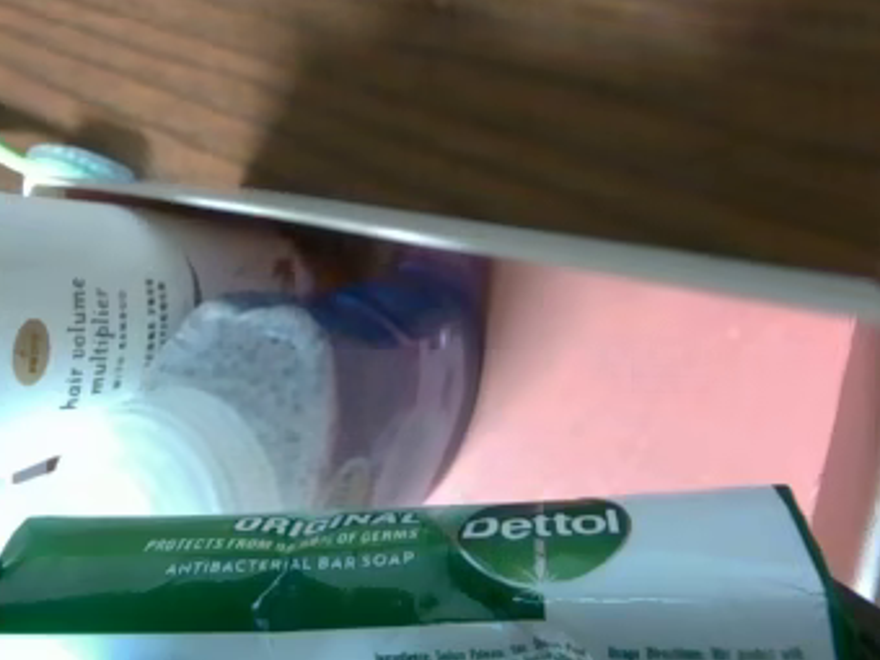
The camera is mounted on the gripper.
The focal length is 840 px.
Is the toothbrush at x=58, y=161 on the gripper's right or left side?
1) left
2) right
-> 1
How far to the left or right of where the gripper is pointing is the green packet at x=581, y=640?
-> right: 0.7 in
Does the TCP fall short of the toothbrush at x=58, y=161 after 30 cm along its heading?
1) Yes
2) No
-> 2
